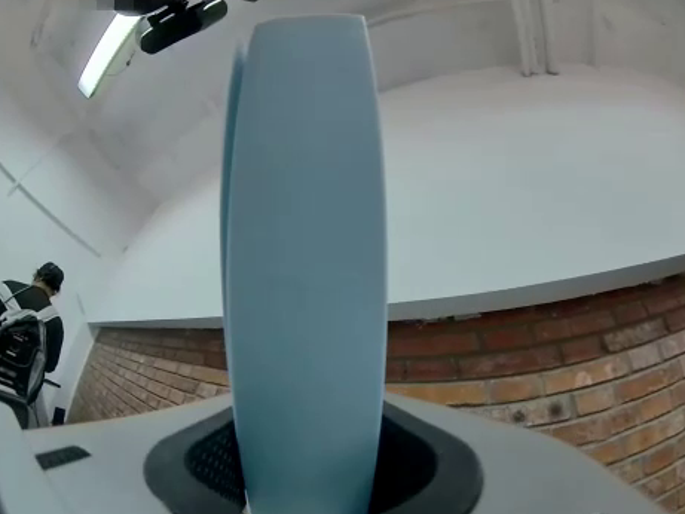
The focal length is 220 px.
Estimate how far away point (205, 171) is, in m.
1.869
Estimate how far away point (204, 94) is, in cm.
127.6
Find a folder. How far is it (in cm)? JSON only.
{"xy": [302, 306], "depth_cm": 6.6}
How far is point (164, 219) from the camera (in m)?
1.710
